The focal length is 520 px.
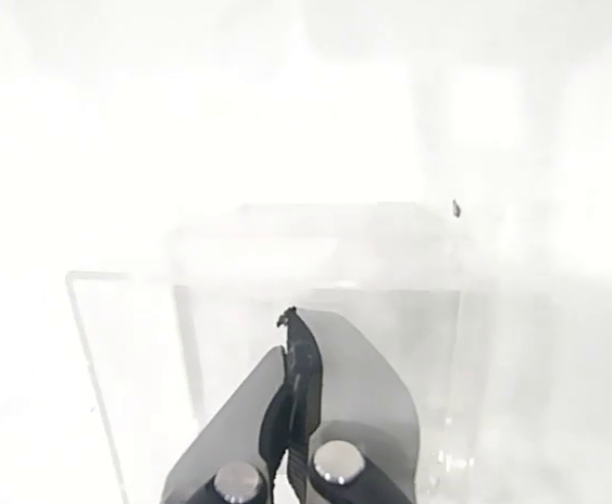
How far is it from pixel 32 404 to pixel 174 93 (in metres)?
0.131

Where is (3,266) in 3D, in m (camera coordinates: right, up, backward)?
(-0.102, -0.006, -0.166)

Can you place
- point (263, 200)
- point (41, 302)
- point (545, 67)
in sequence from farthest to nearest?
point (41, 302) → point (263, 200) → point (545, 67)

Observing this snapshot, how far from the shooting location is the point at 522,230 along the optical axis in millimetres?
128

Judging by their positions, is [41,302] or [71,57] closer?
[71,57]

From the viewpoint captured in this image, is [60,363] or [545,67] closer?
[545,67]

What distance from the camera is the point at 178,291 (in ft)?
0.506

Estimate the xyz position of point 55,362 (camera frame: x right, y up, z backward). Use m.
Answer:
(-0.090, -0.041, -0.173)

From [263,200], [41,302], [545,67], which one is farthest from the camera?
[41,302]

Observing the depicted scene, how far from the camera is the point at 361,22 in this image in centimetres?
12.5

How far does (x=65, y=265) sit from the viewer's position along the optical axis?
6.33 inches

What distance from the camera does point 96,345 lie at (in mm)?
167

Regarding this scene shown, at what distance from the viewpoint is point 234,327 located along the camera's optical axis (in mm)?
153

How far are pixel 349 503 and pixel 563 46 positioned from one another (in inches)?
4.20

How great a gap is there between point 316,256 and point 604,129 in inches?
2.87

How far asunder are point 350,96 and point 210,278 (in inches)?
2.50

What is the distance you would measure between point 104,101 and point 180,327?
68 millimetres

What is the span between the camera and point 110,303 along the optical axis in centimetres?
16.1

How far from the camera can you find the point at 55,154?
15.1 cm

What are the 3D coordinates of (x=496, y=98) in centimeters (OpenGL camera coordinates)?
(4.4, 3.3, -12.3)

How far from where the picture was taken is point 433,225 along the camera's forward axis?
0.132 meters

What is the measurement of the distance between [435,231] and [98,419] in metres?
0.139

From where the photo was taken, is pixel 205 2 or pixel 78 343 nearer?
pixel 205 2
